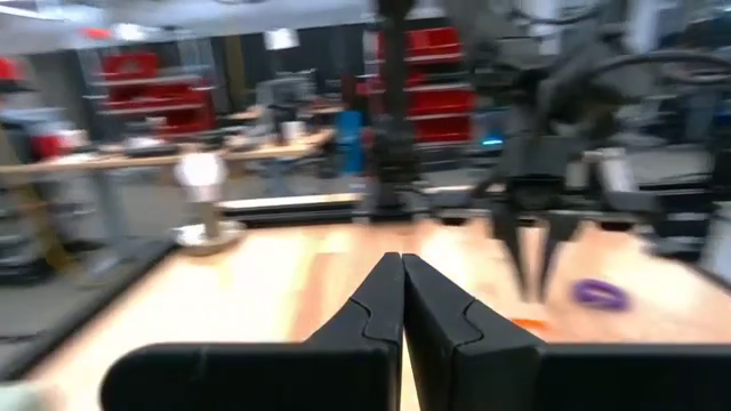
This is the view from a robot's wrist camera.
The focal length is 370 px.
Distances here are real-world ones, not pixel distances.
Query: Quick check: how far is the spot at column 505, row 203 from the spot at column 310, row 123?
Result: about 2.20 metres
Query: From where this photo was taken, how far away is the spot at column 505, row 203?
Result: about 0.34 metres
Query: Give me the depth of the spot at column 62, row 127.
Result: about 2.23 metres
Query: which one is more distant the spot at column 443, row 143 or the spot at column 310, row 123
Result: the spot at column 443, row 143
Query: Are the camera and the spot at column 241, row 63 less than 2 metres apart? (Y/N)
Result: N
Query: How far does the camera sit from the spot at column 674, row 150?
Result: about 3.62 metres
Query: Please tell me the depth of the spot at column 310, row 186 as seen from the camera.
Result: about 2.60 metres
